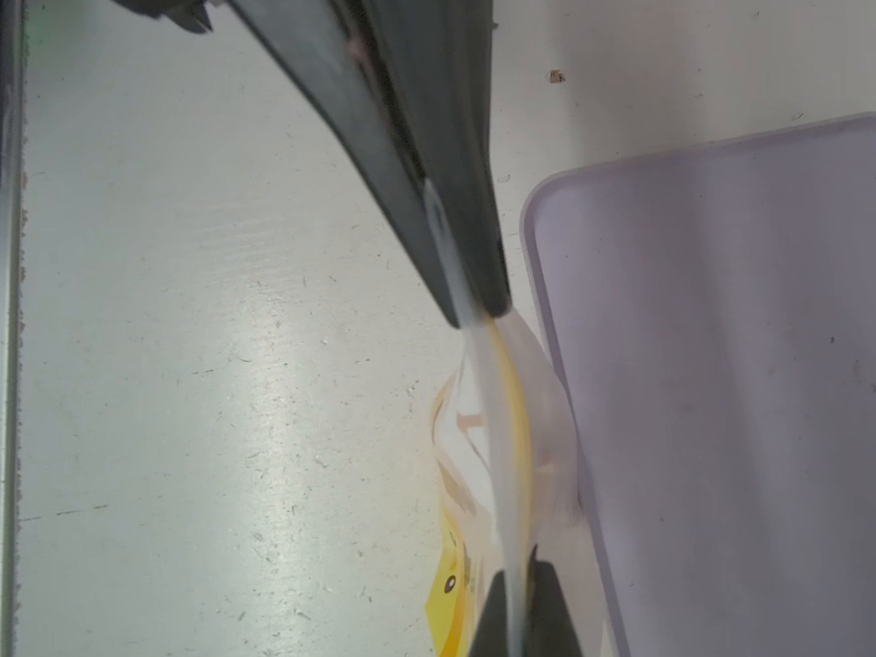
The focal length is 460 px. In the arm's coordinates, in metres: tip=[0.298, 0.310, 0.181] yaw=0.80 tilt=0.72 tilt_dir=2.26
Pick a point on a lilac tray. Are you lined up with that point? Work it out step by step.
Lilac tray: pixel (845, 567)
Going straight down, the gripper lands at: (449, 501)
Gap right in the image ≈ 0.226 m
Gap up in the image ≈ -0.032 m
Image right, in the arm's axes = (cos(yaw), sin(yaw)) = (cos(0.80), sin(0.80)) = (0.697, 0.717)
Image up, in the arm's axes = (-sin(yaw), cos(yaw)) = (-0.717, 0.697)
Move = gap right * image right + gap up * image up = 0.226 * (0.697, 0.717) + (-0.032) * (-0.717, 0.697) = (0.180, 0.140) m
New position = tip + move = (0.298, 0.310) + (0.180, 0.140) = (0.478, 0.450) m
Length of the move = sqrt(0.180^2 + 0.140^2) = 0.228 m
Lined up (within 0.02 m)? 0.228 >= 0.02, so no
